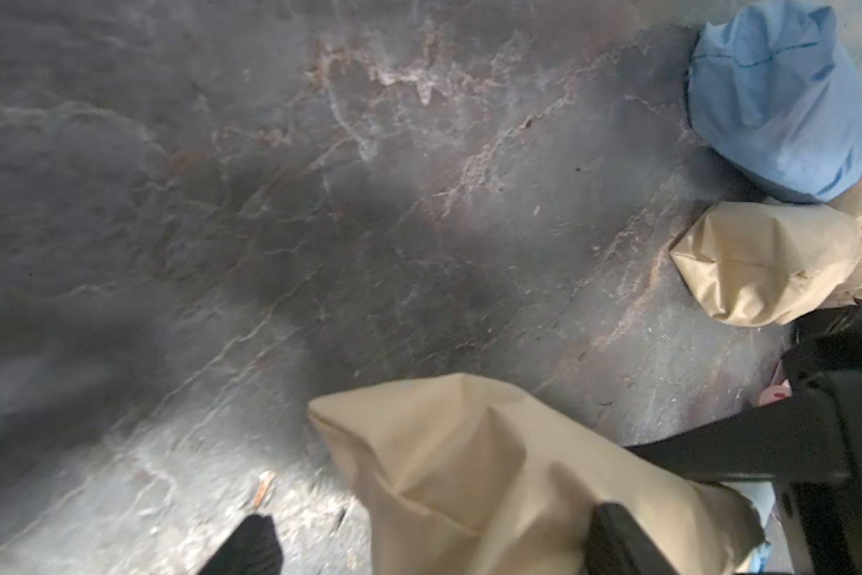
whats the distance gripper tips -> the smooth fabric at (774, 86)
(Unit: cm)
22.6
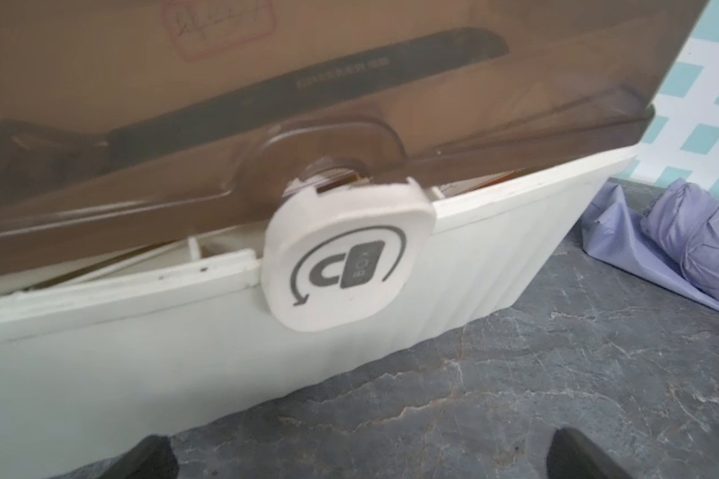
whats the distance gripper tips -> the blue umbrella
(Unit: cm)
32.8
